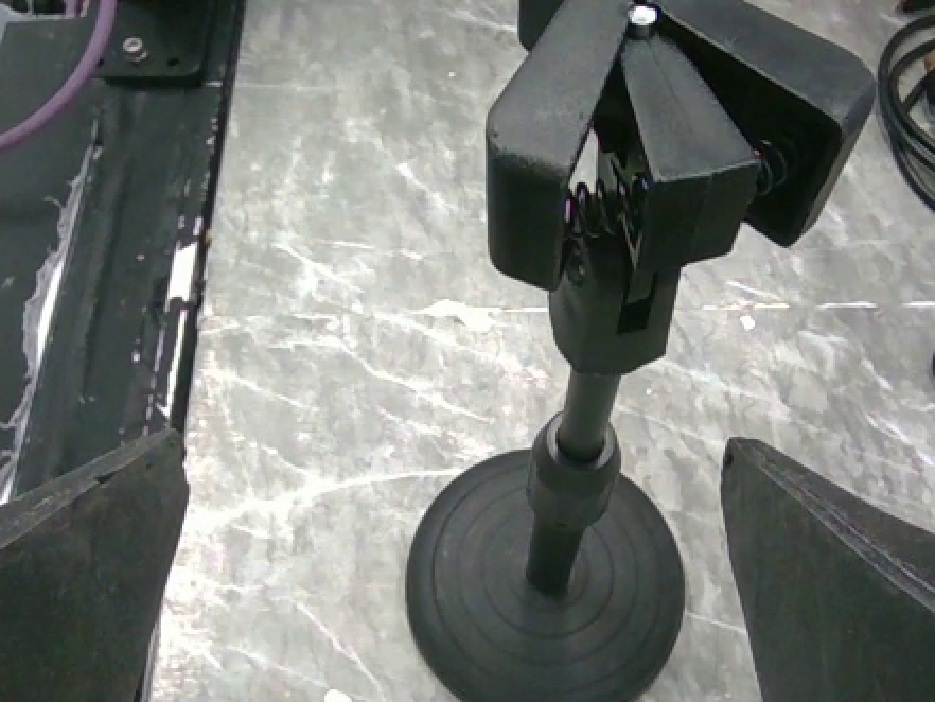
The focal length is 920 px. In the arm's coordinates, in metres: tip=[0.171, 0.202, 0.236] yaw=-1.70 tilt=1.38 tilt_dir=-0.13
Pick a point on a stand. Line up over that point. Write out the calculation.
Stand: pixel (719, 100)
Where the gripper would land: (462, 683)
Gap right in the image ≈ 0.037 m
Gap up in the image ≈ 0.034 m
Image right, in the arm's axes = (cos(yaw), sin(yaw)) = (cos(-1.70), sin(-1.70)) = (-0.129, -0.992)
Image up, in the arm's axes = (-sin(yaw), cos(yaw)) = (0.992, -0.129)
Move = gap right * image right + gap up * image up = 0.037 * (-0.129, -0.992) + 0.034 * (0.992, -0.129) = (0.029, -0.041) m
Goal = tip + move = (0.171, 0.202) + (0.029, -0.041) = (0.200, 0.161) m
Length of the move = sqrt(0.029^2 + (-0.041)^2) = 0.050 m
Lined up before moving (within 0.02 m)? 0.050 >= 0.02, so no
